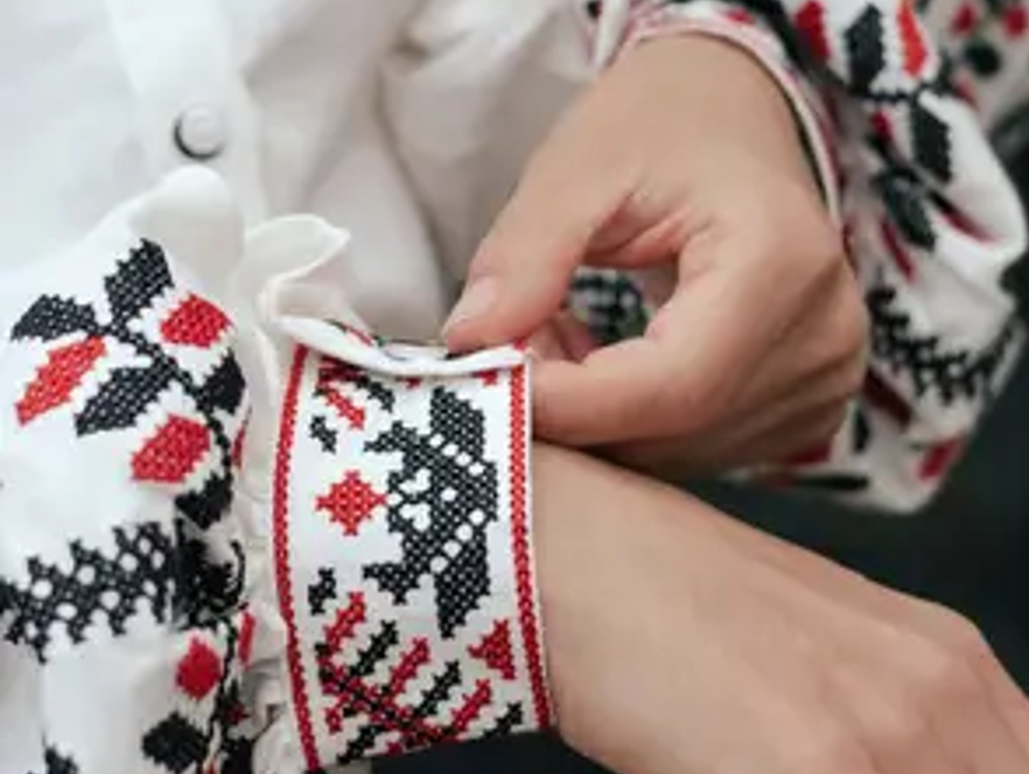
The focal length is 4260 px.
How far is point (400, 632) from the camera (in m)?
0.84
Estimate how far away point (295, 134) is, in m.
0.95
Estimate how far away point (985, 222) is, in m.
0.99
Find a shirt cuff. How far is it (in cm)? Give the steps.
Pixel: (407, 548)
Edge pixels: (393, 348), (418, 751)
Apparent size = sqrt((418 - 393)^2 + (751 - 348)^2) = 404 px
True size: about 8.0 cm
Distance = focal length * true size / apparent size = 4260 * 8.0 / 404 = 84.4 cm
